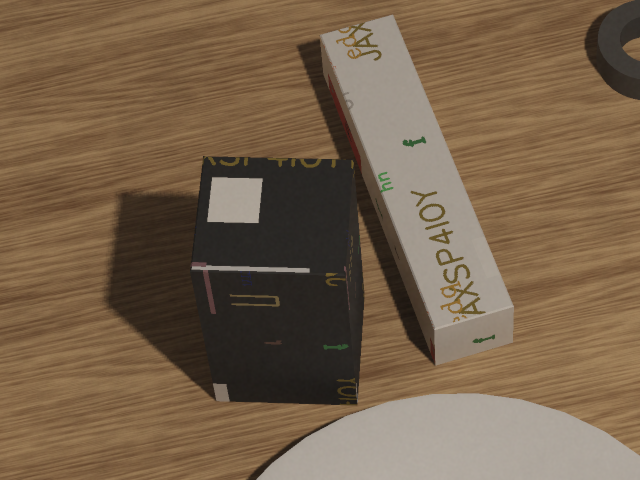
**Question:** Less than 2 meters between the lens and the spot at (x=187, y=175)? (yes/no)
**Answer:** Yes

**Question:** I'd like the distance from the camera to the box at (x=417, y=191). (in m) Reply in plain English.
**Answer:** Estimated at 1.17 meters.

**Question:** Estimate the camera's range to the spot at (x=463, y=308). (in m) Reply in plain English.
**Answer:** Around 1.13 meters.

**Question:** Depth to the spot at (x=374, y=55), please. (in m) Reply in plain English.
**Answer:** I'd say 1.22 meters.

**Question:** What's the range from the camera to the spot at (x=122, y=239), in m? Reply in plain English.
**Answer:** It's roughly 1.21 meters from the lens.

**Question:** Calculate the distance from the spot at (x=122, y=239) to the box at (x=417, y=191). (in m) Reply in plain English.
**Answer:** My estimate is 0.16 meters.

